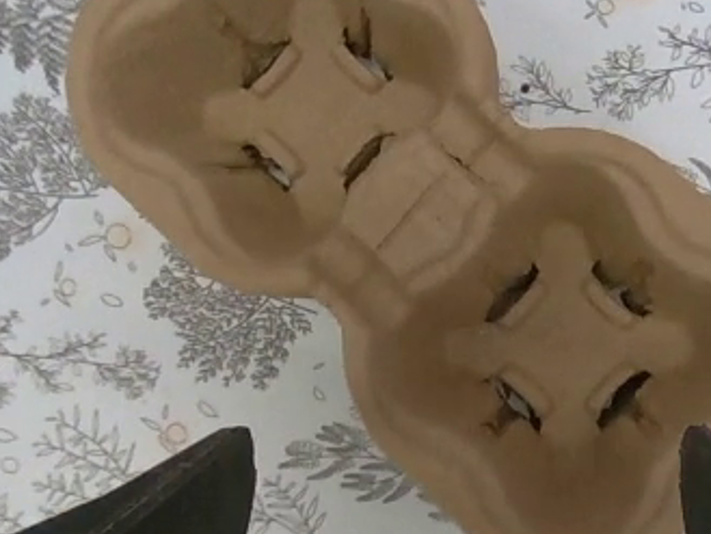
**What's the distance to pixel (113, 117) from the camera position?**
About 25.0 cm

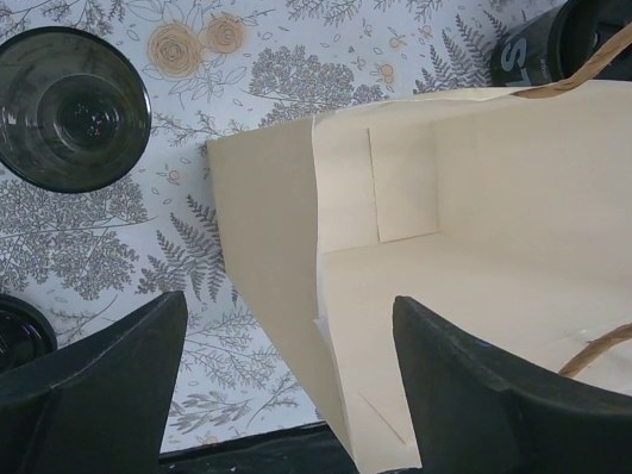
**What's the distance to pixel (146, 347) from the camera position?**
About 10.9 cm

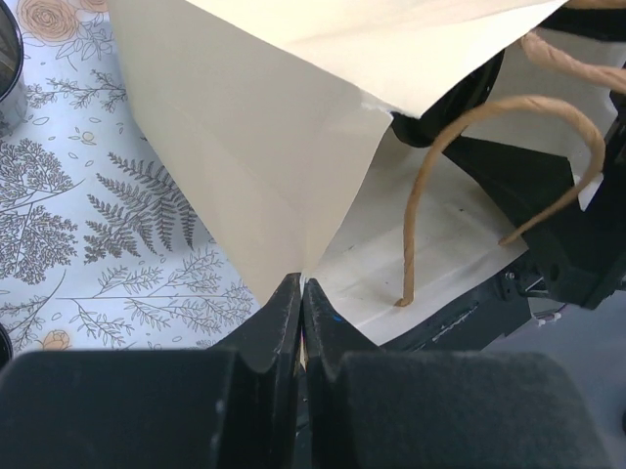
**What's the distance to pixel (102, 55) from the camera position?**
About 30.5 cm

